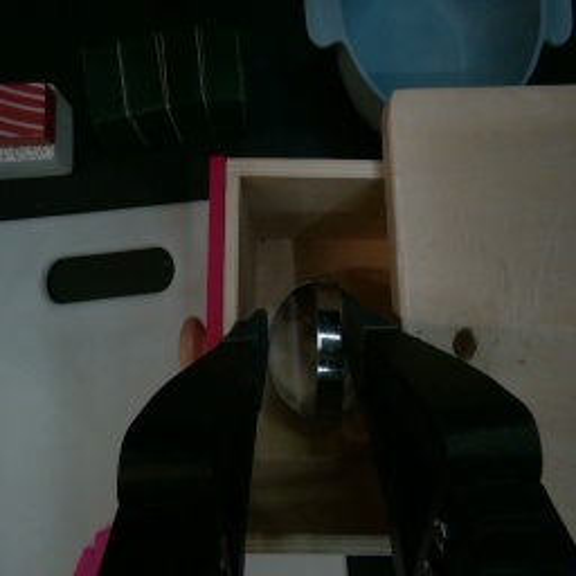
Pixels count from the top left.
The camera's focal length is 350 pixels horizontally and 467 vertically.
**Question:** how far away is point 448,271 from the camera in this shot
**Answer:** about 12.4 centimetres

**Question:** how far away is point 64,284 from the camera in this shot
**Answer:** about 21.8 centimetres

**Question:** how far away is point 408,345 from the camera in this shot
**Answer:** about 10.3 centimetres

